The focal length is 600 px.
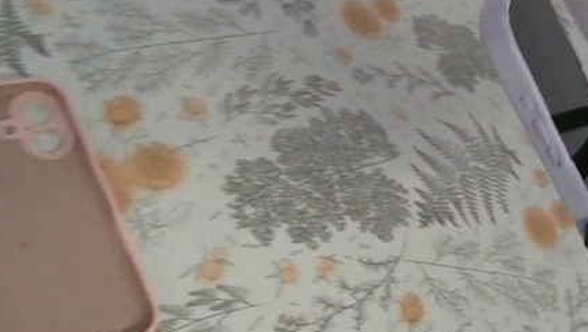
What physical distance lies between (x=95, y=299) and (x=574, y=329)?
36.2 cm

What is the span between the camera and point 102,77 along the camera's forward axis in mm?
368

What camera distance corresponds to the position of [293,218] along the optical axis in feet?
1.257

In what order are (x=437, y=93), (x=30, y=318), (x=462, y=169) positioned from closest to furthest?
1. (x=30, y=318)
2. (x=462, y=169)
3. (x=437, y=93)

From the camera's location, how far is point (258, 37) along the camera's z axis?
0.442 metres

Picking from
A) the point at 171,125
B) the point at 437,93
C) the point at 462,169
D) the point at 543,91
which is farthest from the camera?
the point at 437,93

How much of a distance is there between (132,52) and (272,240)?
14.6 centimetres

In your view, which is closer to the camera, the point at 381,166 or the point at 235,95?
the point at 235,95

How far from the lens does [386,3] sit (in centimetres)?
54.0

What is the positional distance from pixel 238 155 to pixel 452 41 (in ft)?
0.923

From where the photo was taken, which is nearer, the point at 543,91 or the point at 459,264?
the point at 543,91

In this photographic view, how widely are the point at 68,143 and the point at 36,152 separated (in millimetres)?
17

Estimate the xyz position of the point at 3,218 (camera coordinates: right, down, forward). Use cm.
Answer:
(-13.6, 2.5, 30.4)

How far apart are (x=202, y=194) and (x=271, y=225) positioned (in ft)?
0.151

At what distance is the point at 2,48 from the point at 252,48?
0.157 metres

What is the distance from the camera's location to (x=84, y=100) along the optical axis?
35.6cm

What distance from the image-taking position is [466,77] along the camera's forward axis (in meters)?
0.544

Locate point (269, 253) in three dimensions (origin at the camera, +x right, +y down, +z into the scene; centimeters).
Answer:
(-1.3, 5.2, 36.5)

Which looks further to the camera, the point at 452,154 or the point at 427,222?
the point at 452,154

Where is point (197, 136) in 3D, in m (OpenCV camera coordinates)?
(-0.058, -0.018, 0.379)

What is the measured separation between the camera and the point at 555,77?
0.785ft

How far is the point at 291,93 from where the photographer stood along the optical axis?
17.05 inches

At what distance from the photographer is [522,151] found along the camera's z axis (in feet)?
1.752
